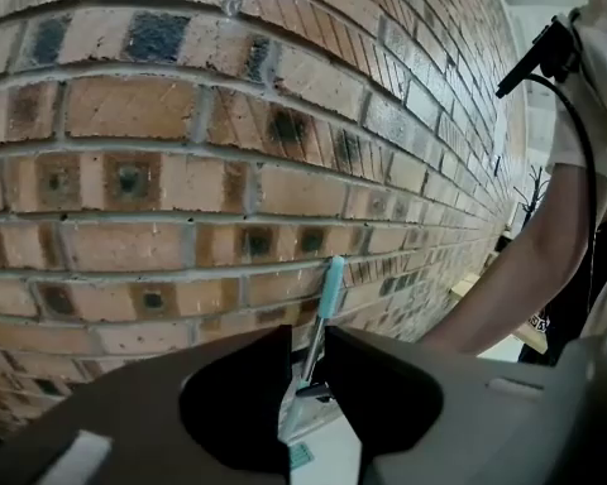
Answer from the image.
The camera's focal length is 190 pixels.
Question: In this photo, does the brick wall @ (x=149, y=109) lie less than 5 centimeters from the point the shot was taken from?
Answer: No

Question: How far away does the spot at pixel (x=205, y=229) sit from the point where this was shot in centimetres? Number only.
Answer: 16.9

Question: camera to the spot at pixel (x=361, y=315) distance pls
Report lengths in centimetres. Number only.
Answer: 40.1

Question: what is distance between the brick wall @ (x=149, y=109) and the spot at pixel (x=177, y=238)
Report lengths in centimetres. Number only.
Answer: 11.3

Question: Tell me how far it is between the spot at pixel (x=205, y=229) and the spot at pixel (x=359, y=243). Report lengths in centimetres. Number only.
Answer: 22.0

Question: The spot at pixel (x=444, y=157) is how far from the spot at pixel (x=168, y=202) in centimetres? Number only.
Answer: 48.5

